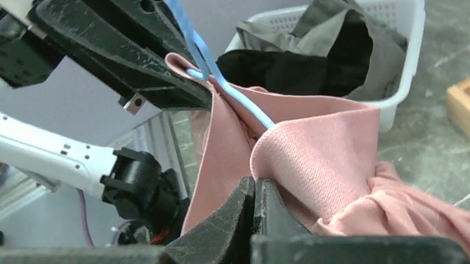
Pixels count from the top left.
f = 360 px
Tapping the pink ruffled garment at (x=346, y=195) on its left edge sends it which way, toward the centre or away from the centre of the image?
away from the centre

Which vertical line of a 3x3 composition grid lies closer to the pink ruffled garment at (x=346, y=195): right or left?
right

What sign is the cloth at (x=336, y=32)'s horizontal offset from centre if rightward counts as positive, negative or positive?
positive

